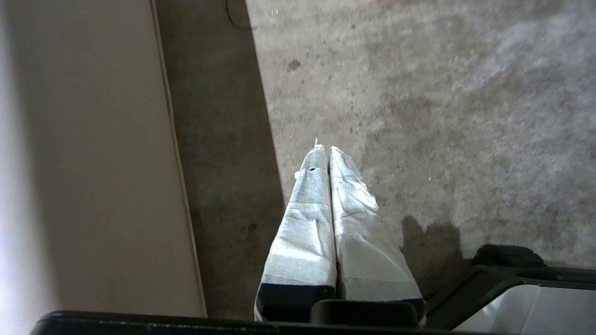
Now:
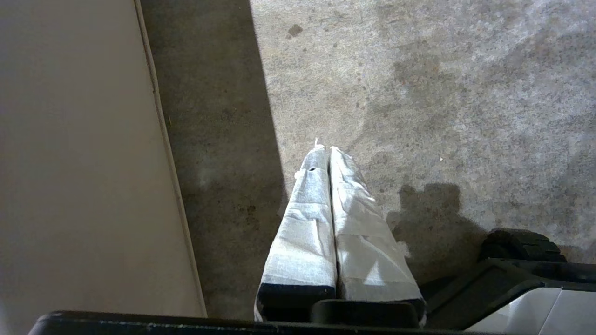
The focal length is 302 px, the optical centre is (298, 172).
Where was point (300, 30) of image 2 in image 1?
[298, 64]
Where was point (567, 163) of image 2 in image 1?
[545, 182]
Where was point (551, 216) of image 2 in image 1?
[536, 232]
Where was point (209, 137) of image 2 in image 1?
[215, 159]
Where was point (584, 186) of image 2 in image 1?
[563, 203]
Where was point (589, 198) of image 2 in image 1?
[569, 215]
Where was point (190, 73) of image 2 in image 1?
[199, 102]
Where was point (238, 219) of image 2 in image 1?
[240, 237]
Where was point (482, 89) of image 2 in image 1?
[463, 115]
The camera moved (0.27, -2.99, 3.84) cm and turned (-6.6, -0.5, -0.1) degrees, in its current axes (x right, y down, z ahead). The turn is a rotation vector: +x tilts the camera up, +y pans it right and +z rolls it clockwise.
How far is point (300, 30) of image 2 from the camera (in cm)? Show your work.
Match in image 1: (298, 64)
Lens distortion: small
Without the rotation = (298, 64) rotated by (6.6, 0.5, 0.1) degrees = (301, 23)
Shift in y = 23 − 30 = -7 px, too small to triangulate
Depth by eye ≈ 53.6 cm
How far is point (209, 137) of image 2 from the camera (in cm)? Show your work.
Match in image 1: (215, 159)
Lens distortion: small
Without the rotation = (215, 159) rotated by (6.6, 0.5, 0.1) degrees = (217, 124)
Shift in y = 124 − 137 = -13 px
Pixels from centre = 124 − 172 = -48 px
Depth = (focal length × move down − pixels from centre × move ahead) / shift = (302 × (-2.99) − (-48) × 3.84) / (-13) = (-902.98 − (-184.32)) / (-13) = -718.66 / (-13) = 55.3 cm
